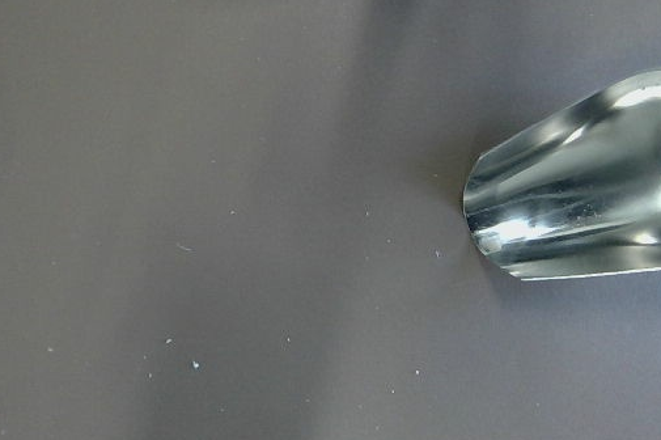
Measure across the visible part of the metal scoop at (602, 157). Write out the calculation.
Actual size ≈ 9.4 cm
Edge pixels: (597, 93), (613, 273)
Size in the image = √((613 − 597)² + (273 − 93)²) = 181 px
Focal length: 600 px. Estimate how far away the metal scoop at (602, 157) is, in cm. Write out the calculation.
Distance from the camera = focal length × actual size / size in the image = 600 × 9.4 / 181 = 31.2 cm
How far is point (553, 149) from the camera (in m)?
0.322
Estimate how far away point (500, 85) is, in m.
0.345
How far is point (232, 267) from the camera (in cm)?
33.4
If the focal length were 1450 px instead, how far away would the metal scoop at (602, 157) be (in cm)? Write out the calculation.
Distance from the camera = focal length × actual size / size in the image = 1450 × 9.4 / 181 = 75.3 cm
